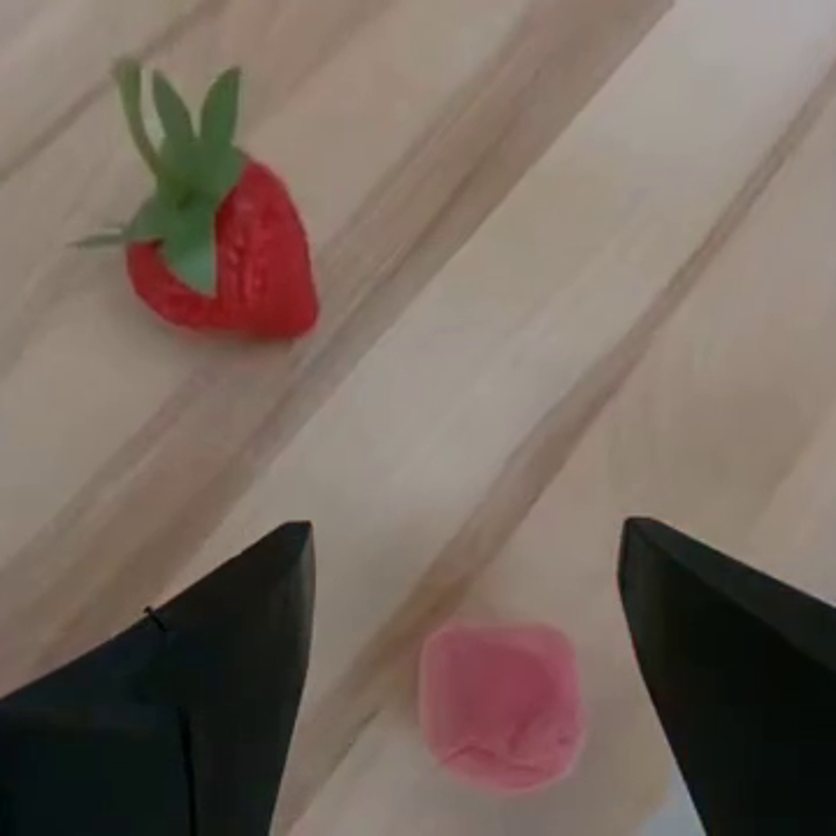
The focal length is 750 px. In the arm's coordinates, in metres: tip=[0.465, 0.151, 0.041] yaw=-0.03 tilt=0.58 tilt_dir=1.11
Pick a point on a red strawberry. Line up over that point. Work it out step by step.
Red strawberry: pixel (219, 244)
Going straight down, the gripper lands at: (389, 548)
Error right in the image ≈ -0.036 m
Error up in the image ≈ 0.047 m
Image right, in the arm's axes = (cos(yaw), sin(yaw)) = (cos(-0.03), sin(-0.03)) = (1.000, -0.030)
Image up, in the arm's axes = (-sin(yaw), cos(yaw)) = (0.030, 1.000)
Move = error right × image right + error up × image up = -0.036 × (1.000, -0.030) + 0.047 × (0.030, 1.000) = (-0.035, 0.048) m
New position = tip + move = (0.465, 0.151) + (-0.035, 0.048) = (0.430, 0.199) m
Length of the move = √((-0.035)² + 0.048²) = 0.059 m
Lined up to begin with (within 0.02 m)? 0.059 ≥ 0.02, so no
